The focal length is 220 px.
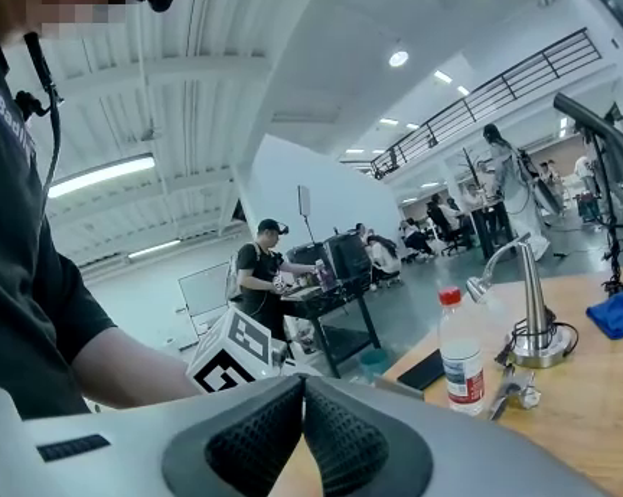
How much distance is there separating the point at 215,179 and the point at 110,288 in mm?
3125

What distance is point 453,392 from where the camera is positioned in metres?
0.274

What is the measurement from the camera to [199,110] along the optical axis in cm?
199.8

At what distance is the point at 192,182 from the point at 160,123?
124.3 centimetres

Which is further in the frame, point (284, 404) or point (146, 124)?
point (146, 124)

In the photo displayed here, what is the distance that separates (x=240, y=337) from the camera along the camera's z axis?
193mm

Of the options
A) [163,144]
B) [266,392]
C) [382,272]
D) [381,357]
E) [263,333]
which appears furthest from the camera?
[382,272]

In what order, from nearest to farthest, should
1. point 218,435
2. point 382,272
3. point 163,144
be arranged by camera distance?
point 218,435
point 163,144
point 382,272

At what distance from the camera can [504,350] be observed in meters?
0.350

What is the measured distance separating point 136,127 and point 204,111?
72.3 centimetres

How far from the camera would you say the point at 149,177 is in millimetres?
2681

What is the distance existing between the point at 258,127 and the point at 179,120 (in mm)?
869

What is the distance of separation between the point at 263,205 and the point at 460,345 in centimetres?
307.4

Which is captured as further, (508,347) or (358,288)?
(358,288)

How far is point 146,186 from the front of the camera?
2.792 metres

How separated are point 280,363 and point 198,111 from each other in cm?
265.9

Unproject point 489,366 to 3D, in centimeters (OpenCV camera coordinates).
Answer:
(39.2, 24.5, 35.3)

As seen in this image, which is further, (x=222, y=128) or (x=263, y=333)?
(x=222, y=128)

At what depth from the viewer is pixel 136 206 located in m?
3.103

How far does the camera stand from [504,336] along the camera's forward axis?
0.423 m

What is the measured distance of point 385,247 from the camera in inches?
120.40

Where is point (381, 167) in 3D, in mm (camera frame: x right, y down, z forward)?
(1639, -1932, 4970)

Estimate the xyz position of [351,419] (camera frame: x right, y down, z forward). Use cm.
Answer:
(1.5, 6.1, 6.4)
